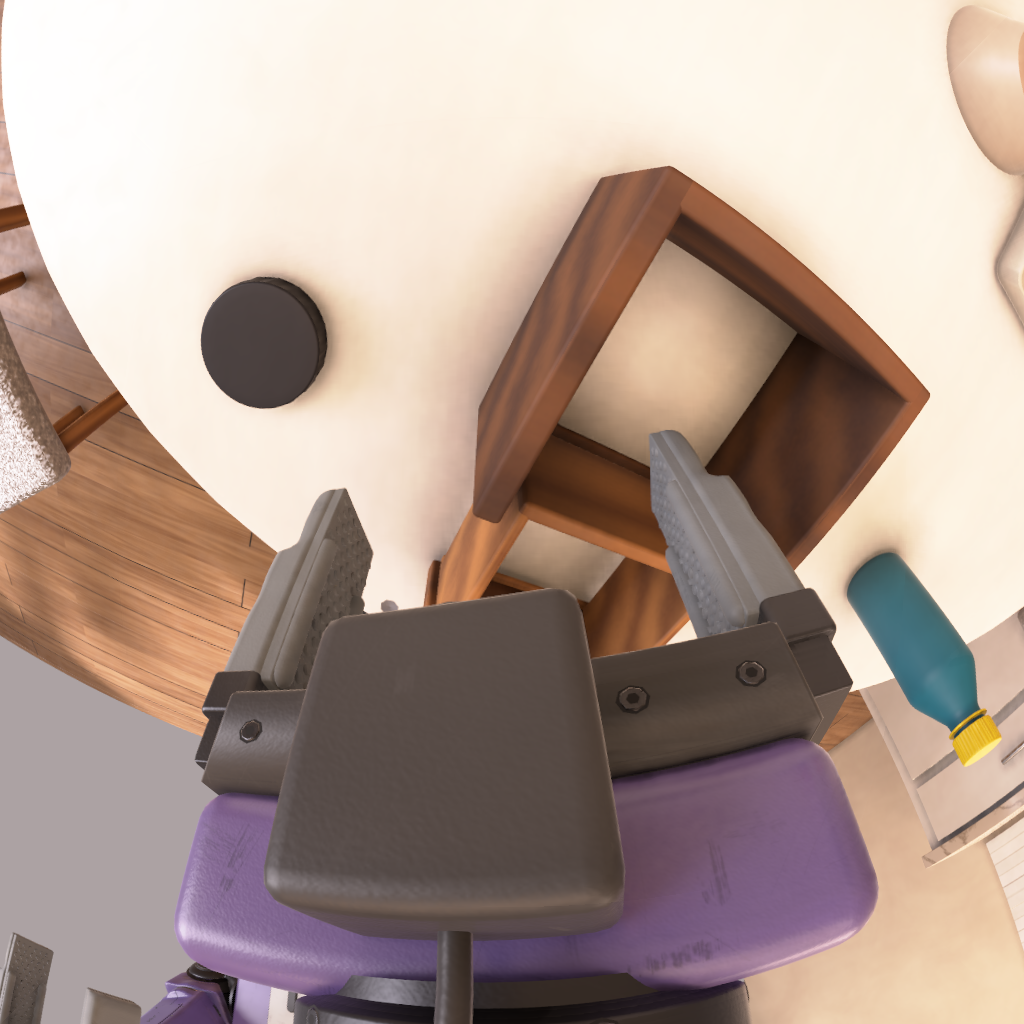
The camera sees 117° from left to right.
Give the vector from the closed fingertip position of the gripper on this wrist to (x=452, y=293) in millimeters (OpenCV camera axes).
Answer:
(-22, -88, 40)

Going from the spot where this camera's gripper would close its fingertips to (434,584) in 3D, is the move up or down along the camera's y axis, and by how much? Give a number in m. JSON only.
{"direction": "down", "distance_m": 0.043}

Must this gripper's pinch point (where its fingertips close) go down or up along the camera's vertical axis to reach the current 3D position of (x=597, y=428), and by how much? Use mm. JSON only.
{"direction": "up", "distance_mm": 35}

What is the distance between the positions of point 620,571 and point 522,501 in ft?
0.394

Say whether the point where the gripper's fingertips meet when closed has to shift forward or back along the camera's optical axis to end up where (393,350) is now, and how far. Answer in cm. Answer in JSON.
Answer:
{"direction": "forward", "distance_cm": 5.4}

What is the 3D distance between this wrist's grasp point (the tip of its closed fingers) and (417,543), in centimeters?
12.8

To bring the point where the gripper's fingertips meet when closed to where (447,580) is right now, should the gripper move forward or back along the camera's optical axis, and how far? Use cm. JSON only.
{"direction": "forward", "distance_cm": 8.3}

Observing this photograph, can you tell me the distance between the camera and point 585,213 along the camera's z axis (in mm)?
170

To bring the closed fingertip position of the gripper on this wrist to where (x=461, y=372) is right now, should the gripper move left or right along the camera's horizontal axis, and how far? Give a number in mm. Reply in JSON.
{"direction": "left", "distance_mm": 19}

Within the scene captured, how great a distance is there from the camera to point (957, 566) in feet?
1.029

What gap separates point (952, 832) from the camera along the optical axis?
3.123 feet

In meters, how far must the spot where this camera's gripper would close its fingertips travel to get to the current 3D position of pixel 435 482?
0.101

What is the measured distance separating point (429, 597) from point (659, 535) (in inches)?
4.72

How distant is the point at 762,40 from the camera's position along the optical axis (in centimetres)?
12.7

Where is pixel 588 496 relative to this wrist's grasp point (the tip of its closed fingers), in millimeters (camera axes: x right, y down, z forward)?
(33, -1, 39)

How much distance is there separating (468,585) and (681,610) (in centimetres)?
9.4

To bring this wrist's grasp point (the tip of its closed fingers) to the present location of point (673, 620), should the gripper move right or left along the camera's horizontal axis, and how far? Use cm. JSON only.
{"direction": "right", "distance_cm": 7.6}

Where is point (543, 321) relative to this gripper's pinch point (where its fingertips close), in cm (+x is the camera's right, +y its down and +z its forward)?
(1.4, -6.1, 0.8)

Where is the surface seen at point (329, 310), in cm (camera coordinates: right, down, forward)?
(-8.0, -8.8, 19.9)

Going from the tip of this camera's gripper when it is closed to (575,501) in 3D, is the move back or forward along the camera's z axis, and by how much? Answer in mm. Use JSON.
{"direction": "forward", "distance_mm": 30}
